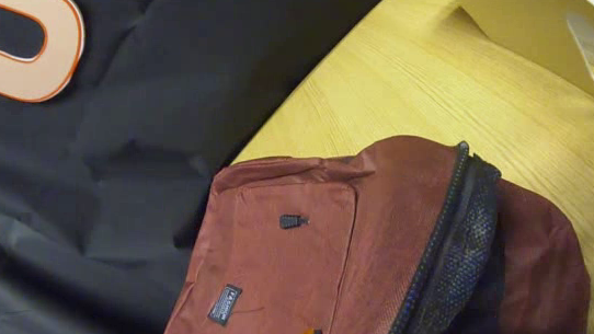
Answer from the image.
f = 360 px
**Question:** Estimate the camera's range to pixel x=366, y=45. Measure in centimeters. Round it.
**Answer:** 56 cm or so.

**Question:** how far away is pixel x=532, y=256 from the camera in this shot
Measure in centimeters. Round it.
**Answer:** 14 cm, roughly.

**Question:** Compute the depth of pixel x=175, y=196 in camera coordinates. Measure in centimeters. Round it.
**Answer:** Approximately 76 cm.

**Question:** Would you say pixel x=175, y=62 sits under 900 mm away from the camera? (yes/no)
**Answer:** yes

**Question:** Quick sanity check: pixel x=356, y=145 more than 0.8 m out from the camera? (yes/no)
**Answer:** no

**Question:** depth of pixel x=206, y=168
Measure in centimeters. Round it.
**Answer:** Roughly 78 cm from the viewpoint.

